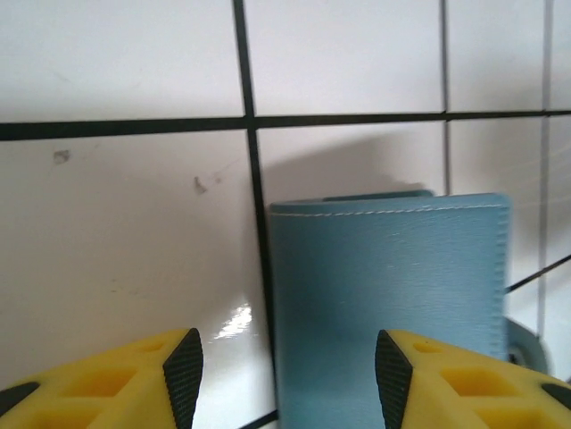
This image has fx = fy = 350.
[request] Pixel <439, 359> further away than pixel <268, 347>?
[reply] No
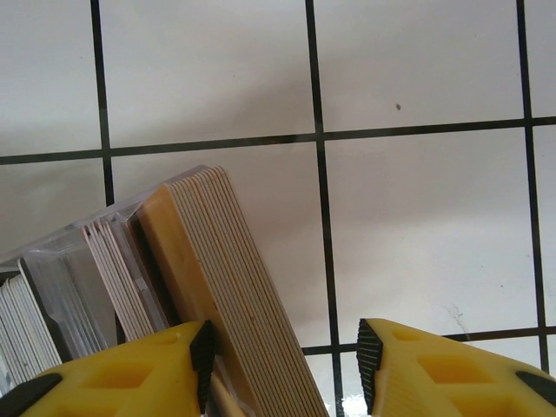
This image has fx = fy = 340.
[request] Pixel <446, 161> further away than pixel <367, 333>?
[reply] Yes
